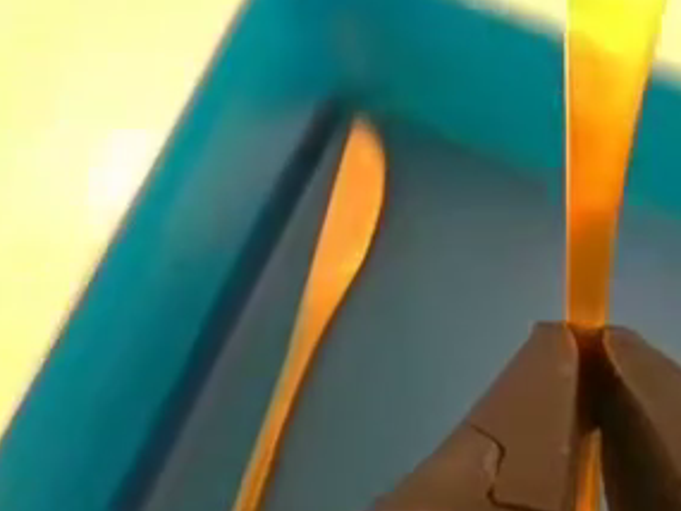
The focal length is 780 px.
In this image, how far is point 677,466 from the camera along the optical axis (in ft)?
0.21

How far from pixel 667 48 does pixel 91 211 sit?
0.17 m

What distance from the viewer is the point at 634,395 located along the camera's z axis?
7.7cm

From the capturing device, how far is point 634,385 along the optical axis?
80 millimetres

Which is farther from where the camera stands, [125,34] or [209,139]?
[125,34]

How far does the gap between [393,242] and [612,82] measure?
0.13m

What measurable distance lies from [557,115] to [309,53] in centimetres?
6.4

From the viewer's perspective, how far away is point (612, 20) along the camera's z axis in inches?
3.61

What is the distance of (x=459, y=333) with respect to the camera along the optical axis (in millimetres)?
210

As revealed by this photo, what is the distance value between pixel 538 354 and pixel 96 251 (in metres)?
0.17

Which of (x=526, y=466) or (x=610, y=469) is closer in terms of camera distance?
(x=526, y=466)

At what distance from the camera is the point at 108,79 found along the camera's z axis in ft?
0.82

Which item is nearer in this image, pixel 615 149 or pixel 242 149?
pixel 615 149

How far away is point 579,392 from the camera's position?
8.0 centimetres

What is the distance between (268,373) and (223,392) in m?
0.01

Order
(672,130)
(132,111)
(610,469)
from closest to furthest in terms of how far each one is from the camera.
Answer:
(610,469) → (672,130) → (132,111)

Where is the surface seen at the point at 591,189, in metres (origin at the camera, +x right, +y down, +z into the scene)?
(0.031, -0.008, 0.093)

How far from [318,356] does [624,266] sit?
87 millimetres

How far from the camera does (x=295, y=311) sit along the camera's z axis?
0.22 meters

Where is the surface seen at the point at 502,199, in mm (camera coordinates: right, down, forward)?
(46, -16, 214)

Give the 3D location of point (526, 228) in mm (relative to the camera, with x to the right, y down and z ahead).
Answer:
(52, -8, 211)

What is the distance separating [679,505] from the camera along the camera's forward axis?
0.06 metres

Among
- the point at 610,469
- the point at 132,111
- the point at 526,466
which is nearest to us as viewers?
the point at 526,466
